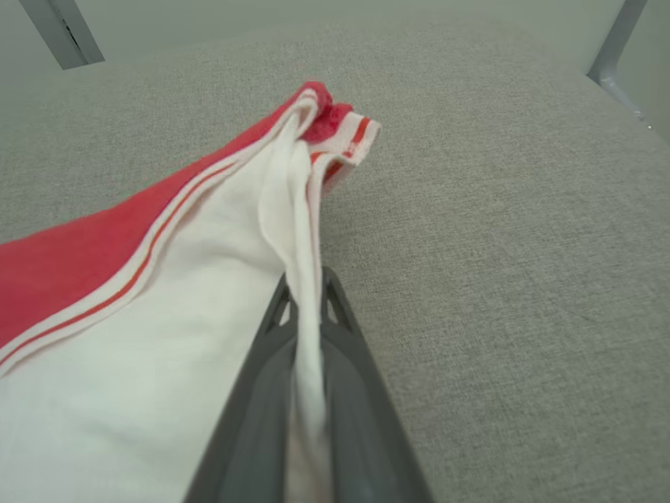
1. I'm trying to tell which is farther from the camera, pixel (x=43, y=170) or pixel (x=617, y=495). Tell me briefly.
Looks like pixel (x=43, y=170).
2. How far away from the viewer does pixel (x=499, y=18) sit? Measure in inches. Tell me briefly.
I'd say 13.4 in.
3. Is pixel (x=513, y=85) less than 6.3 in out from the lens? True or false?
false
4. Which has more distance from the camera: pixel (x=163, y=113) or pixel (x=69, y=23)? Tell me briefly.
Pixel (x=69, y=23) is further.
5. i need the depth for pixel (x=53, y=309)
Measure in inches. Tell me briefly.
The depth is 5.7 in.
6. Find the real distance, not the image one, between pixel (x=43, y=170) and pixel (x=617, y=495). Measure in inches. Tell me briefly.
Roughly 12.2 in in a straight line.
